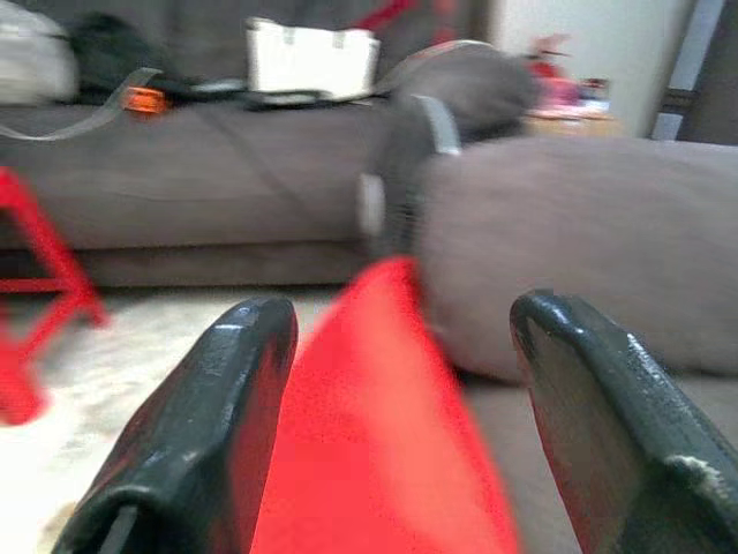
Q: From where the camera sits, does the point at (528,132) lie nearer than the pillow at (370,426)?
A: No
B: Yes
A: A: No
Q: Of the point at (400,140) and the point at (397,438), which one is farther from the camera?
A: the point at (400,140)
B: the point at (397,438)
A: A: the point at (400,140)
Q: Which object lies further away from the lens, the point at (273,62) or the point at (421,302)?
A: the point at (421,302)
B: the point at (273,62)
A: B: the point at (273,62)
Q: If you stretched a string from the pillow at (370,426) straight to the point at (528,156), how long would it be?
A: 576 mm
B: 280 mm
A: B: 280 mm
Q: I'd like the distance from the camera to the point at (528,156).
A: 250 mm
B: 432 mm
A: B: 432 mm
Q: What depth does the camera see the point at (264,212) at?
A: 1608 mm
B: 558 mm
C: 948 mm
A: C: 948 mm
